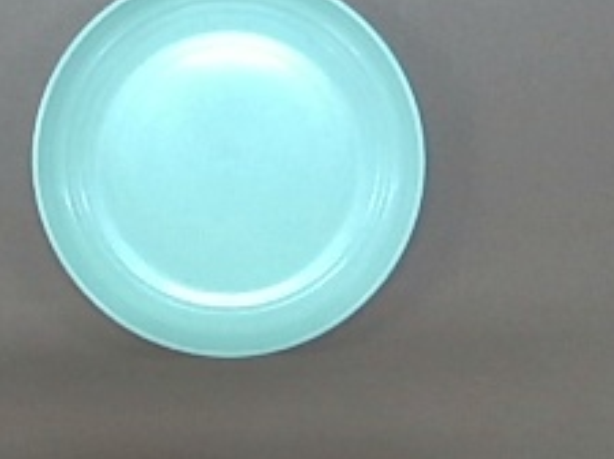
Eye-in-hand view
Q: The mint-green plate is how far from the camera?
A) 41.0 inches
B) 21.8 inches
A: B
Q: Find the true width of the mint-green plate.
A) 11.7 inches
B) 5.2 inches
C) 7.8 inches
A: C
